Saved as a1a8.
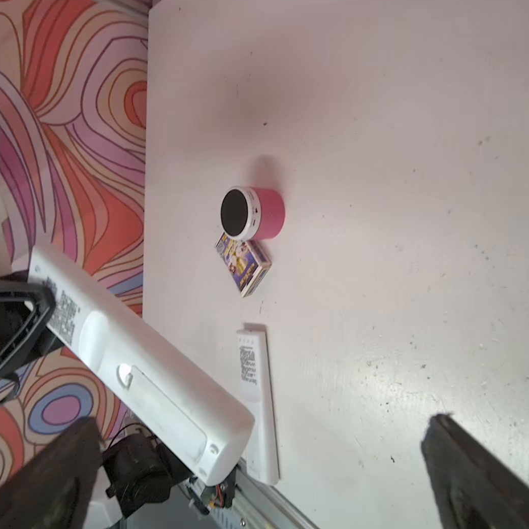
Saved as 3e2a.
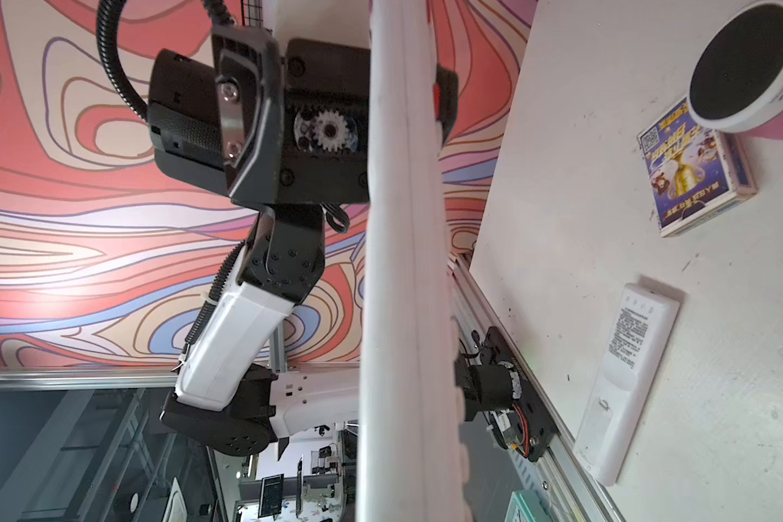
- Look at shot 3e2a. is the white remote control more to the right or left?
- Right.
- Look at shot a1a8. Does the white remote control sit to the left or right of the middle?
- Left.
